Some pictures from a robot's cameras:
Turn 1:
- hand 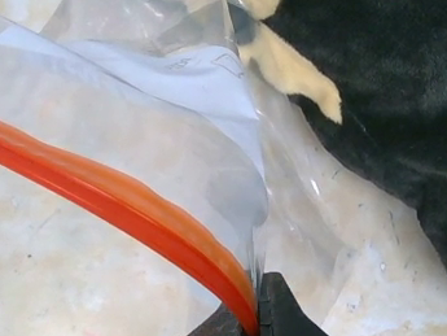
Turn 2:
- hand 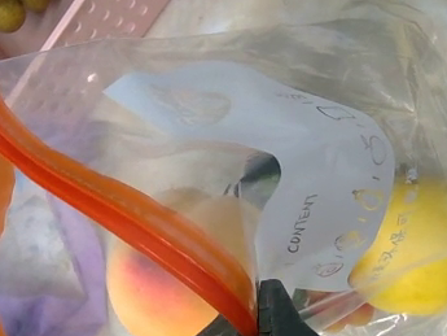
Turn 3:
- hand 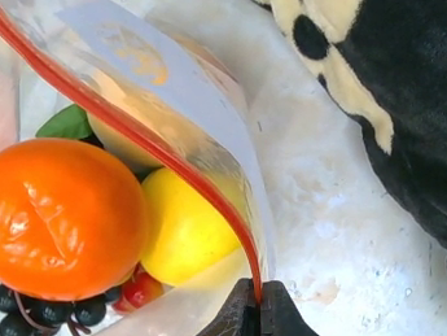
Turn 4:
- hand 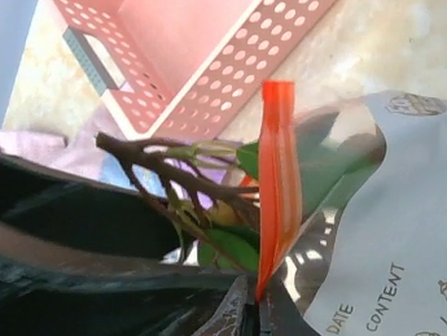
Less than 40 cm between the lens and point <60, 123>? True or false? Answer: false
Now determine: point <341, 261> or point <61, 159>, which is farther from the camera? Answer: Farther: point <61, 159>
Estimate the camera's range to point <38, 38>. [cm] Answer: It's 63.4 cm away.
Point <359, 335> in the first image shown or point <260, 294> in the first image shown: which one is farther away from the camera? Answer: The farther one is point <359, 335> in the first image shown.
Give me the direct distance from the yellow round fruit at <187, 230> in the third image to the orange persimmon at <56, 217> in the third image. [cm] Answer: Looks like 6.7 cm.
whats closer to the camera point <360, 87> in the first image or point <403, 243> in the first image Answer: Going with point <360, 87> in the first image.
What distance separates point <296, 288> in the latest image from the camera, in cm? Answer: Somewhere near 14.0 cm.
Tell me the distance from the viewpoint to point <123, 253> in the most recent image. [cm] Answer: I'd estimate 19.8 cm.
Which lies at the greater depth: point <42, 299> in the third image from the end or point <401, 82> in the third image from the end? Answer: Point <42, 299> in the third image from the end is the more distant one.
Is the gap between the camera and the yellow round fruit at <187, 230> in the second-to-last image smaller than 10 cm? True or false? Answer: false
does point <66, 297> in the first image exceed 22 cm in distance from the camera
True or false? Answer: true
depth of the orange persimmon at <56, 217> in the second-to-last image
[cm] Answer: Maybe 23.5 cm.
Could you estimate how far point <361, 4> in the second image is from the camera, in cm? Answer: That's 33.0 cm.
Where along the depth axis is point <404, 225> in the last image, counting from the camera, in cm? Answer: I'd say 15.3 cm.
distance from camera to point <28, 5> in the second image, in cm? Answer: Roughly 38.8 cm from the viewpoint.
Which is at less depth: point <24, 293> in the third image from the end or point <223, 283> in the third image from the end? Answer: Closer: point <223, 283> in the third image from the end
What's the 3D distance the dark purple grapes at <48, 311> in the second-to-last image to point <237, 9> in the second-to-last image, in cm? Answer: About 23.1 cm, straight-line.
